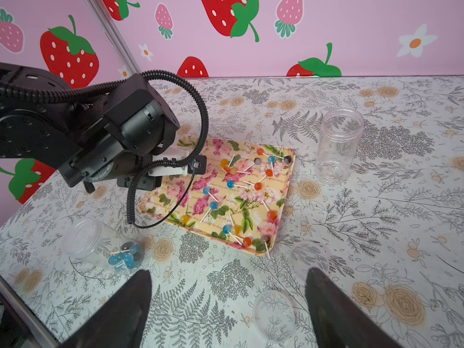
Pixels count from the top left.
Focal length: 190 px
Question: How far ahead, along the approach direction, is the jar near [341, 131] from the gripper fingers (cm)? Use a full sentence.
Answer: Ignoring sideways offset, the jar near [341, 131] is ahead of the fingertips along the gripper's pointing direction by 22.5 cm.

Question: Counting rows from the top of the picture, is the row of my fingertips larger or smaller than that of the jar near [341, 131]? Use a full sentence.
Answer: The row number is larger for the fingertips.

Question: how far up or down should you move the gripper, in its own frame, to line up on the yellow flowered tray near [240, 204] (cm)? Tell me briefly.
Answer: It's 13.2 cm down in the gripper's frame.

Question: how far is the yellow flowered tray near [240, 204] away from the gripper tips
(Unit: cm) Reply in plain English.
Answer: Straight-line range from the fingertips to the yellow flowered tray near [240, 204]: 27.8 cm.

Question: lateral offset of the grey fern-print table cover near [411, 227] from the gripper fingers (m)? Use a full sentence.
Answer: Lining my fingers up with the grey fern-print table cover near [411, 227] takes a sideways move of 0.267 m to the right.

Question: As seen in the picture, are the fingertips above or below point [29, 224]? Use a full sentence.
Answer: In the picture, the fingertips are below point [29, 224].

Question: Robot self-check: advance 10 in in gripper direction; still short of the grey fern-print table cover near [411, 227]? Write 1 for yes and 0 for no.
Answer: 0

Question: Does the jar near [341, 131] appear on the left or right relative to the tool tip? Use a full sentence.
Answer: With respect to the fingers, the jar near [341, 131] is located on the right.

